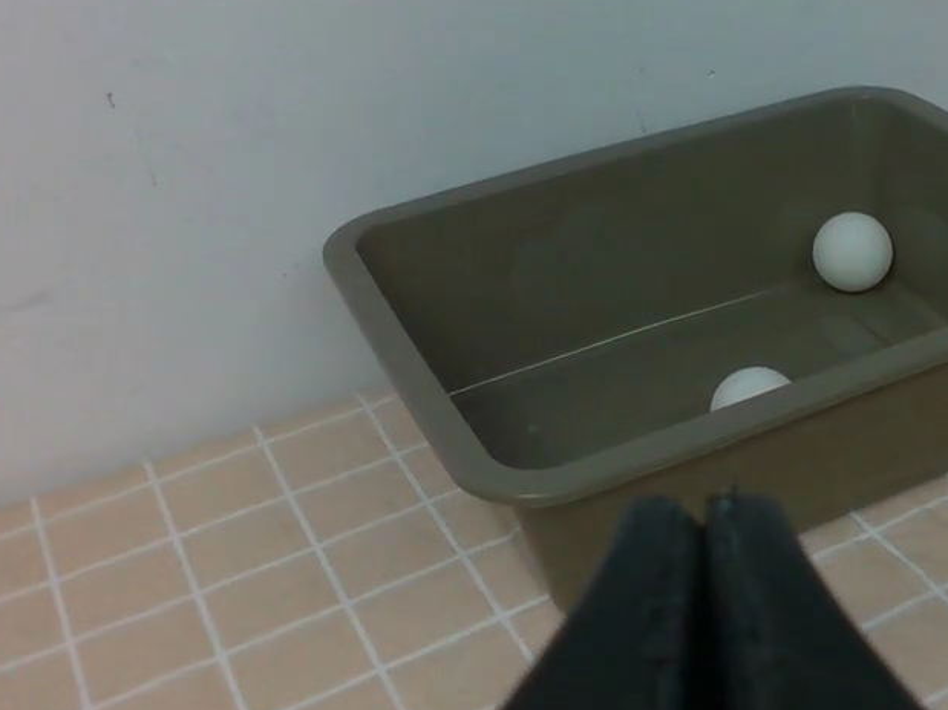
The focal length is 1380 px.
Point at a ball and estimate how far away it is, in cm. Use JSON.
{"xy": [853, 241], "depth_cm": 68.1}
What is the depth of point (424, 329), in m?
0.629
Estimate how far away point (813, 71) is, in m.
0.708
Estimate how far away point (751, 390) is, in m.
0.568
